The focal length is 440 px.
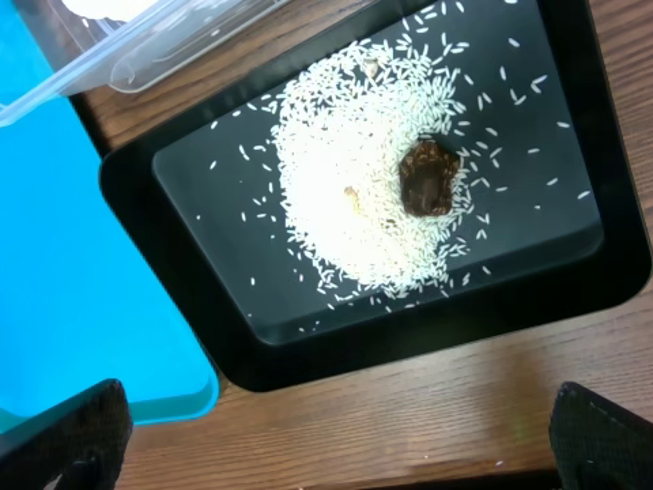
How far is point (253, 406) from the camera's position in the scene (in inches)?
15.09

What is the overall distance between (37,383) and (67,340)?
8.0 centimetres

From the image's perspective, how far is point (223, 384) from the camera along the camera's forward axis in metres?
0.376

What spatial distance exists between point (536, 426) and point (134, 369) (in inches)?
13.18

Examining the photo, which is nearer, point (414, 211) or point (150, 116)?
point (414, 211)

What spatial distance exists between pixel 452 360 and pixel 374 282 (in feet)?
0.273

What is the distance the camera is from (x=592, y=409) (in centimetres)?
7.9

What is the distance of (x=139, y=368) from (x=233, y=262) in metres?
0.155

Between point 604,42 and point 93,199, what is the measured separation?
33.3cm

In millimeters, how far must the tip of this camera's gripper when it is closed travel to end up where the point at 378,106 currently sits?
191

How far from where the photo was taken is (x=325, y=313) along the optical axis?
0.320m

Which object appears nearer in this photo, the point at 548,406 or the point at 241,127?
the point at 241,127

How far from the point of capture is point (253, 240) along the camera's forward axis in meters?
0.306

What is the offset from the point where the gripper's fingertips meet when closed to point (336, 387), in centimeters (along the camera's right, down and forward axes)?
(0.6, 7.9, 25.7)

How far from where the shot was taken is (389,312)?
12.08 inches

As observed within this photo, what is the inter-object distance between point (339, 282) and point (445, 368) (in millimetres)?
102

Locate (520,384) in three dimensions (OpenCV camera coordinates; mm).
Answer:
(138, 99, 310)

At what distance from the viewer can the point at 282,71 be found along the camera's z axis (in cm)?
25.1

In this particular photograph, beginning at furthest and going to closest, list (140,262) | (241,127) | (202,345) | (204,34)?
(140,262) → (202,345) → (241,127) → (204,34)

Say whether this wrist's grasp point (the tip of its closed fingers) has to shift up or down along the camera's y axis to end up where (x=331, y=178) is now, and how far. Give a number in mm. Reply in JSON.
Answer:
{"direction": "up", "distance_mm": 75}

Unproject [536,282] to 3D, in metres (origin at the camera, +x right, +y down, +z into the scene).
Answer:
(0.130, 0.023, 0.268)

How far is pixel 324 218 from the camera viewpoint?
0.934 feet

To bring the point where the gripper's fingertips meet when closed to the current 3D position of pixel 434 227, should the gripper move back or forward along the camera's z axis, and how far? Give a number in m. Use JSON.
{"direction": "forward", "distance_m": 0.176}

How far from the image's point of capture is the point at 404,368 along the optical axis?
328mm

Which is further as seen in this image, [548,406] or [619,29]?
[548,406]

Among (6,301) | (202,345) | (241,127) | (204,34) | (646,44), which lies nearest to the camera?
(646,44)

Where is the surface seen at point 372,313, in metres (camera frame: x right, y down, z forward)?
(0.032, 0.048, 0.311)
